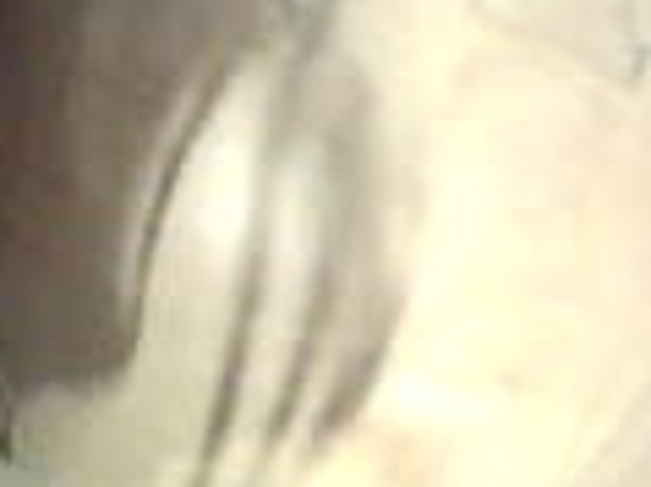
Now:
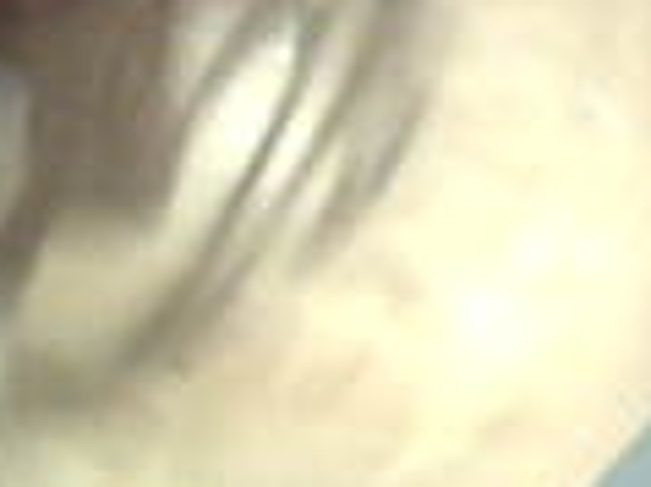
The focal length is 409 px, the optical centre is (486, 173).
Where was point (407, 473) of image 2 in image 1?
[631, 455]
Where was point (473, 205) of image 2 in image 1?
out of view
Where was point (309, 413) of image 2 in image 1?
[590, 401]
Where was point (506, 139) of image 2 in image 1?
out of view
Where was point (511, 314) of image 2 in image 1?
out of view
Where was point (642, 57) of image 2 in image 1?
out of view
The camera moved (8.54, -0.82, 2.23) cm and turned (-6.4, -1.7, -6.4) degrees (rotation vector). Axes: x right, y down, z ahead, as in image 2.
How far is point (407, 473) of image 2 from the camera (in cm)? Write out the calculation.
In image 1: (631, 455)
Lens distortion: too large to triangulate
Depth by eye ≈ 13.9 cm
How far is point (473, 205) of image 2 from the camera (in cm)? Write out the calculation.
In image 1: out of view, so can't triangulate
Depth by eye ≈ 11.1 cm
